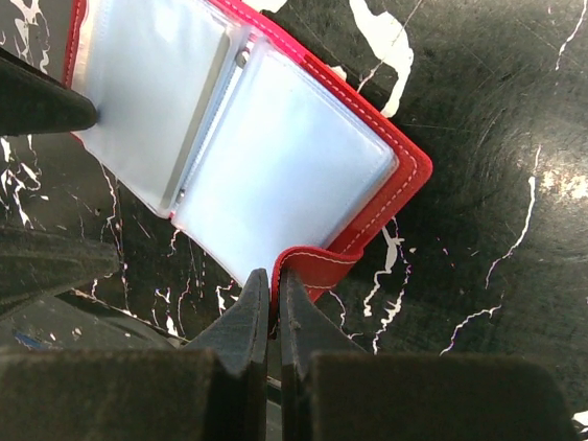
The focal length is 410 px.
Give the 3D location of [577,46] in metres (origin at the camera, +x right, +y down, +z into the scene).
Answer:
(0.079, -0.049, 0.117)

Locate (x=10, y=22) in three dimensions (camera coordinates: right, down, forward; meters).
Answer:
(-0.139, -0.097, 0.195)

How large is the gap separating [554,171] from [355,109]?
6.6 cm

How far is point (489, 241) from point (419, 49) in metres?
0.07

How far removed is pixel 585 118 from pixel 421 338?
10.0 centimetres

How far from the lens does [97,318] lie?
10.77 inches

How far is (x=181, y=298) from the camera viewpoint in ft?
0.74

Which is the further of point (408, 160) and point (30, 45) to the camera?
point (30, 45)

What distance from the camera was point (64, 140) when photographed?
21.3cm

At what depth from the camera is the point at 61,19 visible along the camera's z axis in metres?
0.18

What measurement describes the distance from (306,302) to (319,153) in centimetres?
5.8

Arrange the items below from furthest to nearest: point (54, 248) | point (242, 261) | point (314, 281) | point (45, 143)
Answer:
point (45, 143) → point (242, 261) → point (314, 281) → point (54, 248)

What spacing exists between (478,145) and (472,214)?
25 millimetres

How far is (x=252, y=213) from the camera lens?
168 mm

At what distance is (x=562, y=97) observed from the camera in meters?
0.12

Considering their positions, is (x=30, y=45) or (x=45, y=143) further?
(x=45, y=143)

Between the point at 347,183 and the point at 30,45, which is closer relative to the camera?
the point at 347,183

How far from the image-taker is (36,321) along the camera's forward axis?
1.015ft

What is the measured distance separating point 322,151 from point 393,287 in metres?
0.07

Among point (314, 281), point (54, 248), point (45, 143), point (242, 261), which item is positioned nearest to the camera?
point (54, 248)

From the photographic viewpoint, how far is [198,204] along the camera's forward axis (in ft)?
0.59

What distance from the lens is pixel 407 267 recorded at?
164 mm

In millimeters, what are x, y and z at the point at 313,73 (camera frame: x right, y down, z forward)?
(7, -51, 144)
